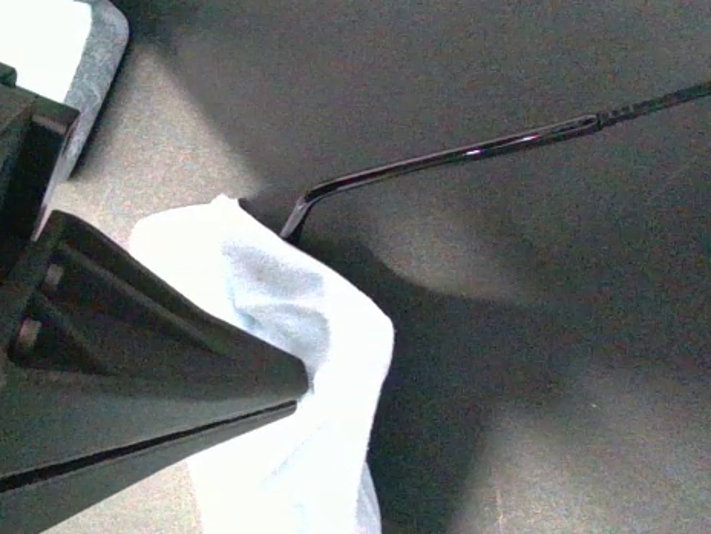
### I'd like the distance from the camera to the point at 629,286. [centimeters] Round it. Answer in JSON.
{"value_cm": 14}

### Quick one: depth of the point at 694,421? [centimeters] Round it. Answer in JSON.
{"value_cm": 14}

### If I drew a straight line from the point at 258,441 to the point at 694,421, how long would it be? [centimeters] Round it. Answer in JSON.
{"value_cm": 9}

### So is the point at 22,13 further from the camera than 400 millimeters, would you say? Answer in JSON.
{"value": false}

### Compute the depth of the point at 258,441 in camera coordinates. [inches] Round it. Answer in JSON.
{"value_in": 6}

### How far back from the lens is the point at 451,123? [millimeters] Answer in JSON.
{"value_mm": 155}

